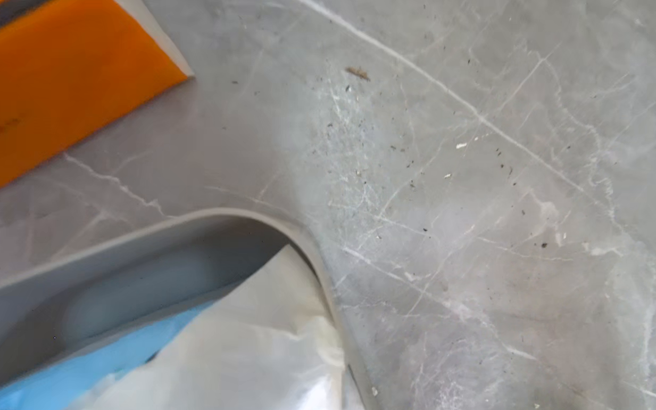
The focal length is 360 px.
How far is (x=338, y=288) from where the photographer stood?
0.595ft

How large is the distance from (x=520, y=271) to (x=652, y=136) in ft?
0.38

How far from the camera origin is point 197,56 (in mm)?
184

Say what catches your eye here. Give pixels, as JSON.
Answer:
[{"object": "grey tissue box", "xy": [114, 253]}, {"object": "tissue paper", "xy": [224, 372]}]

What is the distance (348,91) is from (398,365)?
135mm

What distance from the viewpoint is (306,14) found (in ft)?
0.61

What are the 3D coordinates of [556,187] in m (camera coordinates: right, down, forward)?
(0.131, -0.010, 0.186)

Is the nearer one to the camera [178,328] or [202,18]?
[178,328]

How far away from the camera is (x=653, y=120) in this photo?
7.43 inches

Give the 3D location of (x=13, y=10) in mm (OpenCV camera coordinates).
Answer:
(-74, -43, 106)

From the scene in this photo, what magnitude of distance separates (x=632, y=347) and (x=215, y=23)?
0.28 meters

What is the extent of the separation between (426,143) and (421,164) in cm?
1.1

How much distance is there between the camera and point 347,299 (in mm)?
181

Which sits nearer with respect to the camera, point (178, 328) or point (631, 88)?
point (178, 328)

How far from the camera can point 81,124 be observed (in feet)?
0.54

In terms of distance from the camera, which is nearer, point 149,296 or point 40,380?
point 40,380

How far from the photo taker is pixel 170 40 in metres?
0.17

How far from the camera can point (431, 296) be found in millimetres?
182
